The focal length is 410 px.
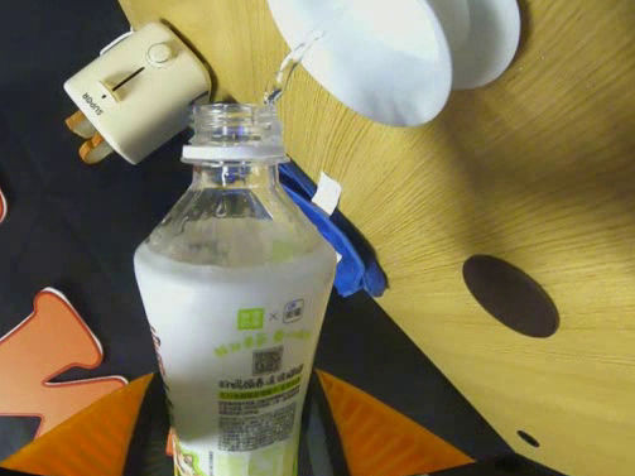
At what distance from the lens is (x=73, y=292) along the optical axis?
0.51 meters

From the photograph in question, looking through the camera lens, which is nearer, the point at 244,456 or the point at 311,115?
the point at 244,456

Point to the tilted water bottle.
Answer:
(232, 317)

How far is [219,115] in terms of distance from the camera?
0.09 meters

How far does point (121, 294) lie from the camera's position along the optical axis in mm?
522

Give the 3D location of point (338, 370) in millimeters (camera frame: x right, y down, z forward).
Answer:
(38, 219, 563)

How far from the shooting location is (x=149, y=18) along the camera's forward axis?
41.9 centimetres

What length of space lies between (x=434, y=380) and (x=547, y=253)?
1.435 ft

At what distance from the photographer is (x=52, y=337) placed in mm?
480

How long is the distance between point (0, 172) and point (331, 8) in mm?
630

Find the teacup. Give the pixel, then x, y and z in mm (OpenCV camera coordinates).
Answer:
(365,27), at (22, -87, 131)

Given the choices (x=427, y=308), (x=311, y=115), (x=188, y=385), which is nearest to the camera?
(x=188, y=385)

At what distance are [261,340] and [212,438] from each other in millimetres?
45

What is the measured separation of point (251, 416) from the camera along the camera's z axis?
0.10m

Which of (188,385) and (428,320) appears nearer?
(188,385)

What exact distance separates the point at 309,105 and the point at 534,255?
221mm

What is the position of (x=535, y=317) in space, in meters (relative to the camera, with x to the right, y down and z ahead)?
(0.180, 0.074, 0.288)

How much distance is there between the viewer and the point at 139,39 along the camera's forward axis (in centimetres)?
38.2

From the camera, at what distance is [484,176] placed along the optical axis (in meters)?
0.23
